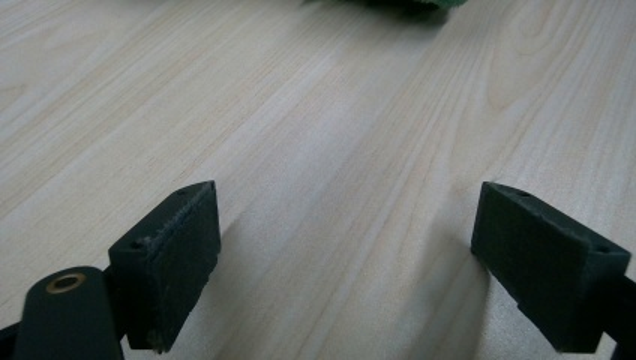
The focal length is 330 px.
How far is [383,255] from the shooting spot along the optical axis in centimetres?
10.3

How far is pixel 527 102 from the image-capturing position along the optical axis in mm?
132

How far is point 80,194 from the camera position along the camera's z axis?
0.113 metres

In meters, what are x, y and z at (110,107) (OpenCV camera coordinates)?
(-0.084, -0.030, 0.131)

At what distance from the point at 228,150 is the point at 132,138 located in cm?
3.8

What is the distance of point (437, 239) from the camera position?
4.16 inches

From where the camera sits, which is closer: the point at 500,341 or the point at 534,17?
the point at 500,341

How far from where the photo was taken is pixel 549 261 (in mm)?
64

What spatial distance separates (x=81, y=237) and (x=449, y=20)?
178mm

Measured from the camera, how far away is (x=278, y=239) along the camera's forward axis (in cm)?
10.6

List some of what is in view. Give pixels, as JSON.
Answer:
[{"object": "garment", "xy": [390, 3]}]

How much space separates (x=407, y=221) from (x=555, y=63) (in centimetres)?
10.6

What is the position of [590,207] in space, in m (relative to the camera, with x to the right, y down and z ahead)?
(0.093, 0.009, 0.111)

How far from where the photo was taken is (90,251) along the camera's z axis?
0.339ft

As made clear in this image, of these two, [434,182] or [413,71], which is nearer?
[434,182]

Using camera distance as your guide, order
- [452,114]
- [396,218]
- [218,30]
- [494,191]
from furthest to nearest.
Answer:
[218,30] > [452,114] > [396,218] > [494,191]

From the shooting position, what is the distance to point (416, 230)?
10.7 centimetres

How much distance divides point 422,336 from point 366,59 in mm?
111
